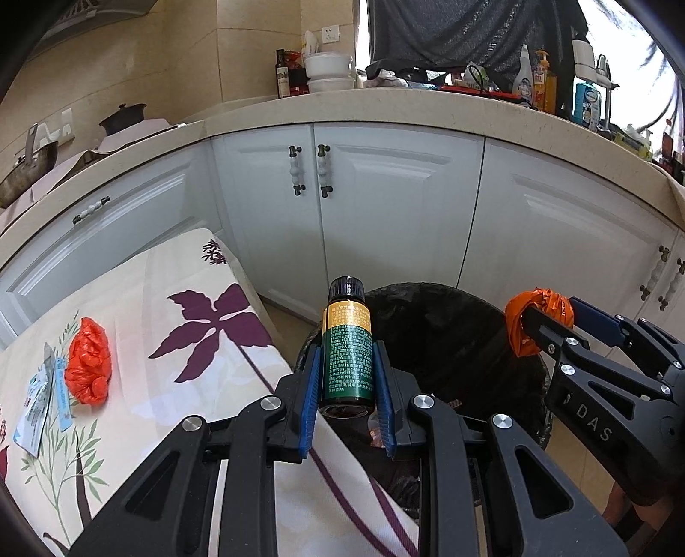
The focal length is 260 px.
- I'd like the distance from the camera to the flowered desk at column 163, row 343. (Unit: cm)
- about 18.6 cm
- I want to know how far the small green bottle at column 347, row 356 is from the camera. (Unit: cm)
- about 10.5 cm
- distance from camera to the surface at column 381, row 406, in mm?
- about 85 mm
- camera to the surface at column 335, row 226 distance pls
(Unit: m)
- about 0.602 m
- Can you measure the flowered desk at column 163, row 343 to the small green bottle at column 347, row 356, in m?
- about 0.180 m
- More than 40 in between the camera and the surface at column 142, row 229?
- no
